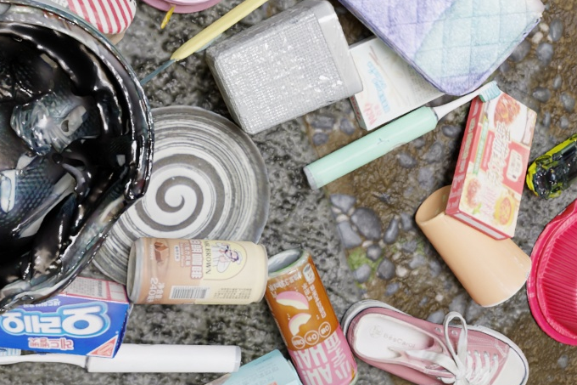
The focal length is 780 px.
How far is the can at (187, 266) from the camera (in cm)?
70.7
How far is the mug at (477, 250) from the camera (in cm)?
84.2
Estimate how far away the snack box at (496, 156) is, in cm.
82.6
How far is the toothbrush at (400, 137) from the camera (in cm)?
80.0
